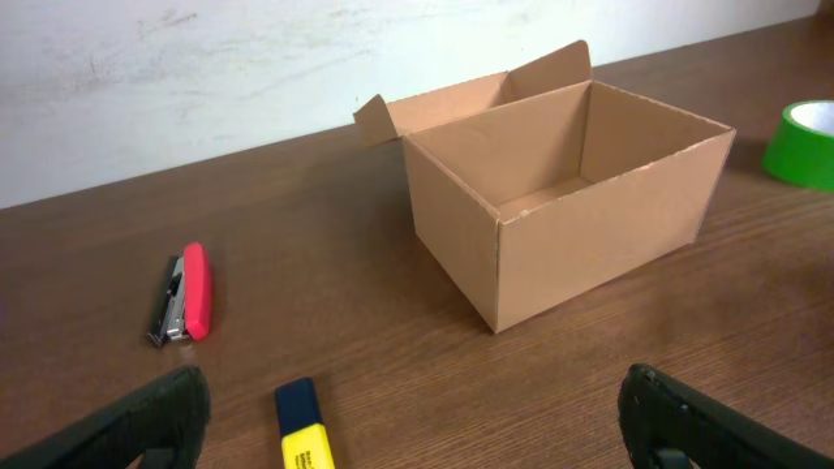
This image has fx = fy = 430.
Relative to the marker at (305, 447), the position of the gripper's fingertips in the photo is higher.
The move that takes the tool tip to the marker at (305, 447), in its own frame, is 61 millimeters left, 135 millimeters down and 86 millimeters forward.
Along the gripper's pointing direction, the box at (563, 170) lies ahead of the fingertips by 343 millimeters.
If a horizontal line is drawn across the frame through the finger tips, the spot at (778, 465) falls below it.
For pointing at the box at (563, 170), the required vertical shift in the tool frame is down.
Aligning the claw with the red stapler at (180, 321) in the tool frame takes 180 millimeters left and 127 millimeters down.
